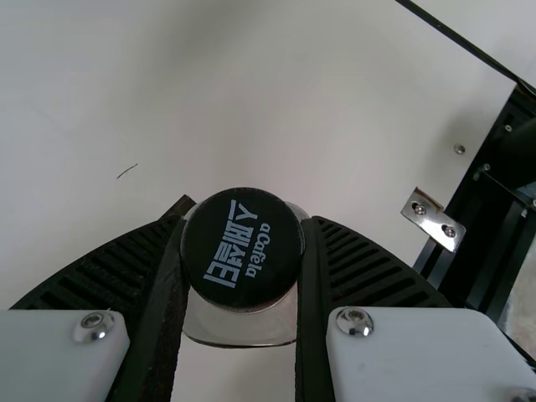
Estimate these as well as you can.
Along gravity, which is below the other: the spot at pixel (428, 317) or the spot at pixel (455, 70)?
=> It's the spot at pixel (455, 70).
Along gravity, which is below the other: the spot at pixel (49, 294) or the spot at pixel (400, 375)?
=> The spot at pixel (49, 294) is lower.
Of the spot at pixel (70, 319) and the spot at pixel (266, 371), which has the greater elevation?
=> It's the spot at pixel (70, 319).
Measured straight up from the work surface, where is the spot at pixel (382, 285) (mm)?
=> It's 226 millimeters up.
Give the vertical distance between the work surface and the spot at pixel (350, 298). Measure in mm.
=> Its height is 227 millimeters.
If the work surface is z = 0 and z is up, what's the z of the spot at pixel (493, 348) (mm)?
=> Its height is 249 millimeters.
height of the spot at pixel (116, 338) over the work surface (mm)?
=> It's 234 millimeters up.
